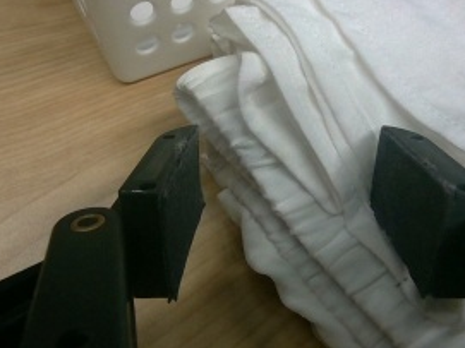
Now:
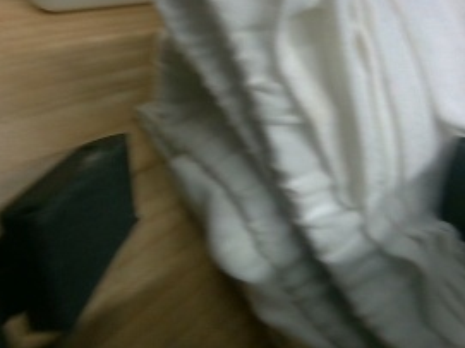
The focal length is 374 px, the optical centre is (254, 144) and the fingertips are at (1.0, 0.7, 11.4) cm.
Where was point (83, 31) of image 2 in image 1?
[152, 91]
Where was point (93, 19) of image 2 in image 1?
[158, 81]
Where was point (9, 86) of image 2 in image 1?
[107, 138]
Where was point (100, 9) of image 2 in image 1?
[161, 73]
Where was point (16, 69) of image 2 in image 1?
[111, 126]
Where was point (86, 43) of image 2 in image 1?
[155, 99]
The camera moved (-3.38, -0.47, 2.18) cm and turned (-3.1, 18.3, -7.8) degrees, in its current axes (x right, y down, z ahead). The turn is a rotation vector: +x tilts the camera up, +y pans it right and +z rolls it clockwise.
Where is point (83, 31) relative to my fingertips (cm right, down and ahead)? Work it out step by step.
In image 1: (152, 91)
Lens distortion: small
Without the rotation = (152, 91) rotated by (3.1, -18.3, 7.8) degrees = (16, 35)
Shift in x = 16 - 83 = -67 px
Pixels from centre = 16 - 254 = -238 px
Depth = (focal length * move right - pixels from centre * move ahead) / shift = (374 * (-3.38) - (-238) * 2.18) / (-67) = (-1264.12 - (-518.84)) / (-67) = -745.28 / (-67) = 11.1 cm
Right of the camera = (x - centre x) * depth / focal length = (83 - 254) * 11.1 / 374 = -5.1 cm
Down from the camera = (y - centre y) * depth / focal length = (31 - 144) * 11.1 / 374 = -3.4 cm
Offset = (right, down, depth) - fingertips = (-5.1, -3.4, 11.1) - (1.0, 0.7, 11.4) = (-6.1, -4.1, -0.3) cm
Between the fingers? no
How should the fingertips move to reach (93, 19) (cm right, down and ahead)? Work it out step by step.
In image 1: (158, 81)
Lens distortion: small
Without the rotation = (158, 81) rotated by (3.1, -18.3, 7.8) degrees = (25, 25)
Shift in x = 25 - 93 = -68 px
Pixels from centre = 25 - 254 = -229 px
Depth = (focal length * move right - pixels from centre * move ahead) / shift = (374 * (-3.38) - (-229) * 2.18) / (-68) = (-1264.12 - (-499.22)) / (-68) = -764.9 / (-68) = 11.2 cm
Right of the camera = (x - centre x) * depth / focal length = (93 - 254) * 11.2 / 374 = -4.8 cm
Down from the camera = (y - centre y) * depth / focal length = (19 - 144) * 11.2 / 374 = -3.7 cm
Offset = (right, down, depth) - fingertips = (-4.8, -3.7, 11.2) - (1.0, 0.7, 11.4) = (-5.8, -4.4, -0.2) cm
Between the fingers? no
